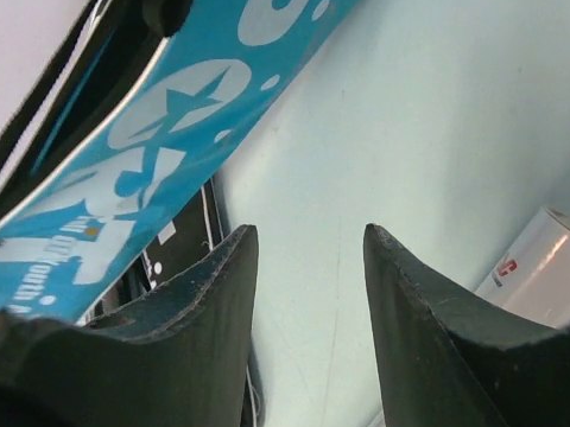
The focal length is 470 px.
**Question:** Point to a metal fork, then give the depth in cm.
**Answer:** I don't see any metal fork in this image.

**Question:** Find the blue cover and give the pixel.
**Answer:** x=238, y=46

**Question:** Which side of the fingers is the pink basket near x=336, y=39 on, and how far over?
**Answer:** The camera can't see the pink basket from here.

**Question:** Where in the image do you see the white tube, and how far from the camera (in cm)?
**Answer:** x=558, y=261, 22.8 centimetres

